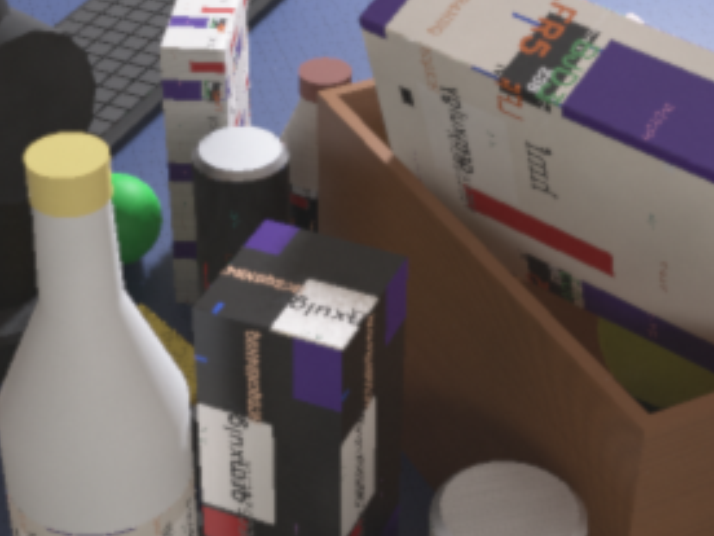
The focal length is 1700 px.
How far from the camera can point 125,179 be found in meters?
1.039

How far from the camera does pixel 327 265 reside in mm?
725

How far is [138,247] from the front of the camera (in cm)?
103.6

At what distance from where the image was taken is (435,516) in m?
0.717

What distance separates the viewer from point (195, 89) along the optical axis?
3.086ft

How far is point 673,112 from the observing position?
0.708m

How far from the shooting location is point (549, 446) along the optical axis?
0.766m
